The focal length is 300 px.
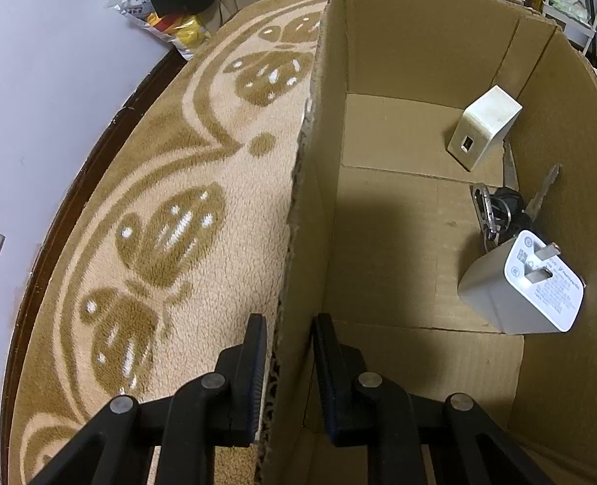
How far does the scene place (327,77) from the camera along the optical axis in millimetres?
106

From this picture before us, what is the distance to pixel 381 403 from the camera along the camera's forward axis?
68mm

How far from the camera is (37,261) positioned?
2.491 feet

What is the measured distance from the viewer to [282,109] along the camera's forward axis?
0.24 metres

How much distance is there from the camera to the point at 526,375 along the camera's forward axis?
130 mm

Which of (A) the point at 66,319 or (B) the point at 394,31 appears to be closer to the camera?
(B) the point at 394,31

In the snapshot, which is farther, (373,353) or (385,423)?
(373,353)

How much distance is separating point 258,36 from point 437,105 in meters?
0.24

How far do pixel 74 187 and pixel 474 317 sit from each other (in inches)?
44.42

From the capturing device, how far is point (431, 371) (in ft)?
0.49

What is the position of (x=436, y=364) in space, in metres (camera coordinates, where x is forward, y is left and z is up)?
(0.152, -0.080, -0.070)

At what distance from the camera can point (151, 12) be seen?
64.5cm

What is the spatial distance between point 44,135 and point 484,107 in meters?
1.07

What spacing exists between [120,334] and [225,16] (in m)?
0.99

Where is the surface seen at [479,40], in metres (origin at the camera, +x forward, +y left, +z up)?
(0.133, -0.115, 0.127)

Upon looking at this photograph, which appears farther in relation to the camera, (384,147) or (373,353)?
(384,147)

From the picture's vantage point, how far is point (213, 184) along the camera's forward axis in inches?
9.16

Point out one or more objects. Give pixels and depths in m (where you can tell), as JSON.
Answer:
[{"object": "white plug charger", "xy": [523, 287], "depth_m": 0.103}, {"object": "wall", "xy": [0, 121]}, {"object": "cream adapter", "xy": [482, 128], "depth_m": 0.142}, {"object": "open cardboard box", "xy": [586, 229]}]
